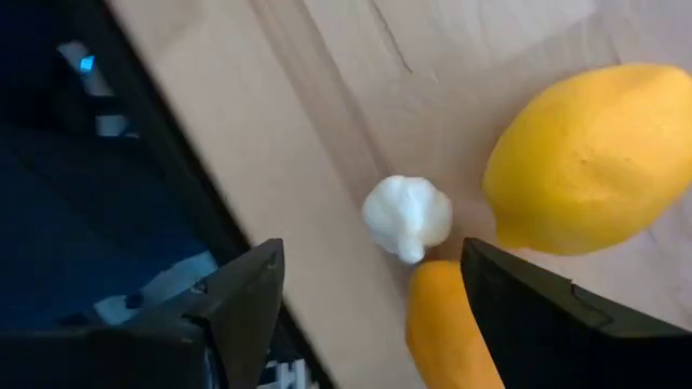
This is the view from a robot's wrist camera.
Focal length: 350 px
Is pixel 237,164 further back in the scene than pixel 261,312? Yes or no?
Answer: yes
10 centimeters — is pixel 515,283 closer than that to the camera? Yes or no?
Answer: yes
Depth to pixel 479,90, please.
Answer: approximately 14 centimeters
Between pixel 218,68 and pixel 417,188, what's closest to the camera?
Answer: pixel 417,188
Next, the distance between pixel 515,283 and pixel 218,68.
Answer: approximately 16 centimeters
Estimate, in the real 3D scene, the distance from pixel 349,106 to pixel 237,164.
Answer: approximately 7 centimeters
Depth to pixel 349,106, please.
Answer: approximately 16 centimeters
